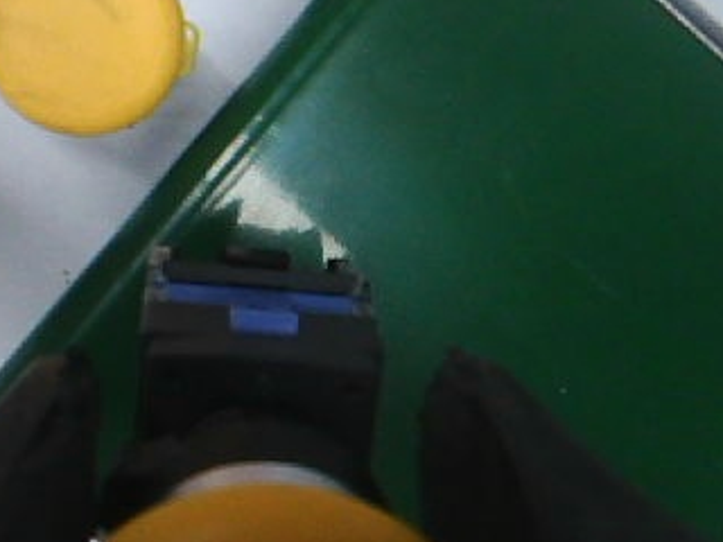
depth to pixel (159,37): 20.3 cm
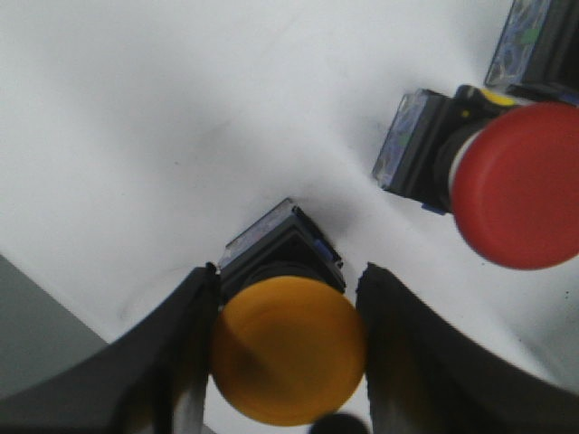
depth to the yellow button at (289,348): 10.5 cm
